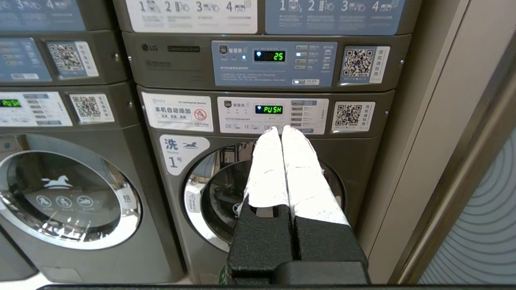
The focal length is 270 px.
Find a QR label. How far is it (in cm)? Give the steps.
Pixel: (353, 112)
Edge pixels: (333, 117), (372, 117)
Apparent span = 372 - 333 = 39 px
True span ≈ 10.4 cm
Depth = focal length * true span / apparent span = 270 * 10.4 / 39 = 72.0 cm
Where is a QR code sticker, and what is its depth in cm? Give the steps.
Pixel: (359, 56)
Edge pixels: (344, 61), (372, 63)
Apparent span = sqrt((372 - 344)^2 + (63 - 61)^2) = 28 px
True span ≈ 6.6 cm
Depth = focal length * true span / apparent span = 270 * 6.6 / 28 = 63.6 cm
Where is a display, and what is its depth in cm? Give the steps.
Pixel: (269, 55)
Edge pixels: (254, 56), (285, 56)
Apparent span = 285 - 254 = 31 px
True span ≈ 7.0 cm
Depth = focal length * true span / apparent span = 270 * 7.0 / 31 = 61.0 cm
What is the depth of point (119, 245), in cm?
107.3
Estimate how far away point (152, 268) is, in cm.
117.1
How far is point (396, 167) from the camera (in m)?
0.77
